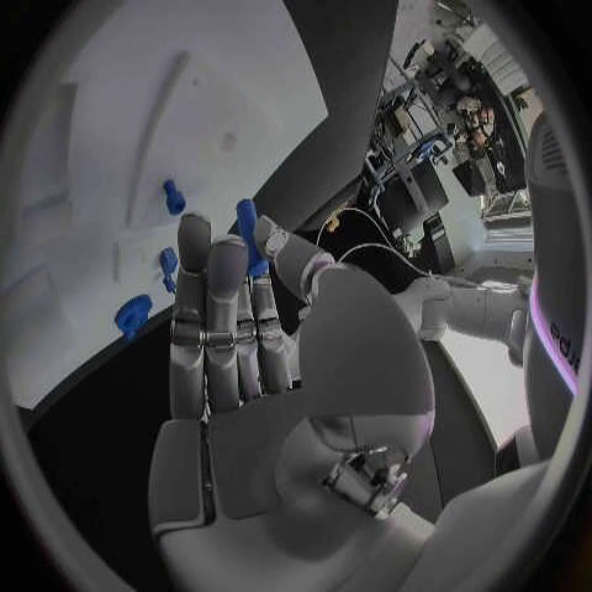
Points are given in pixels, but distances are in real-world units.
A straight line from pixel [364, 125] to pixel [306, 112] would be 16 cm long.
Comparing pixel [306, 112] and pixel [247, 191], the more distant object is pixel [247, 191].
Between pixel [164, 157] and pixel [259, 111], the nearer to the camera turns out to be pixel [164, 157].
The camera sees pixel [364, 125] at a depth of 21 cm.
The range from the camera to pixel [291, 125] is 13 cm.
The picture puts pixel [163, 205] at a depth of 10 cm.
Measured in 3D, the distance from pixel [259, 111] to pixel [163, 205] is 10 cm.
